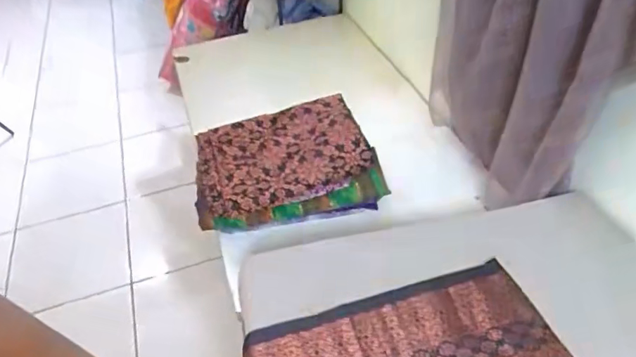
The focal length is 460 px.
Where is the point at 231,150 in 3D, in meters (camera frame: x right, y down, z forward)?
(-0.139, -0.044, 0.736)

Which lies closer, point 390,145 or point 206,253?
point 390,145

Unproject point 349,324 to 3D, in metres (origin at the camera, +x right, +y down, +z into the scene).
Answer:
(0.034, 0.160, 0.504)

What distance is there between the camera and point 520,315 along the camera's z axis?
0.507 m

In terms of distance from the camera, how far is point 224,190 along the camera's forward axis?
0.688 metres

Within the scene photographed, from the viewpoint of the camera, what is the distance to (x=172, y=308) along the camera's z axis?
191.0 cm

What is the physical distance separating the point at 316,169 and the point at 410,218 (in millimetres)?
185

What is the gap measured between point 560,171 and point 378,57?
0.758 meters

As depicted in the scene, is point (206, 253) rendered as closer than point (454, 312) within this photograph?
No

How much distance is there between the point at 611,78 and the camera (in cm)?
49.5

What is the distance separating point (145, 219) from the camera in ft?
6.398

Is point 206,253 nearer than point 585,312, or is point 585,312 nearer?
point 585,312

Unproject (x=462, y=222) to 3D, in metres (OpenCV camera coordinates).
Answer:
(0.217, 0.066, 0.690)

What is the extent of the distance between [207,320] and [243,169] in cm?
134.8

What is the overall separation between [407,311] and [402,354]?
4.9 cm

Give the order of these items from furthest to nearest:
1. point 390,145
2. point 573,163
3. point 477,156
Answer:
point 390,145, point 477,156, point 573,163

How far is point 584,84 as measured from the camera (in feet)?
1.706

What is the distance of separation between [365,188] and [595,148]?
0.322 metres

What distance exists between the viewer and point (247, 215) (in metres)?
0.692

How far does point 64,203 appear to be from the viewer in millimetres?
2057

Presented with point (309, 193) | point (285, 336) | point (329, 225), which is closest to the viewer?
point (285, 336)

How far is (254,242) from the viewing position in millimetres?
808

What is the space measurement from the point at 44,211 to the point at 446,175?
182.8 cm
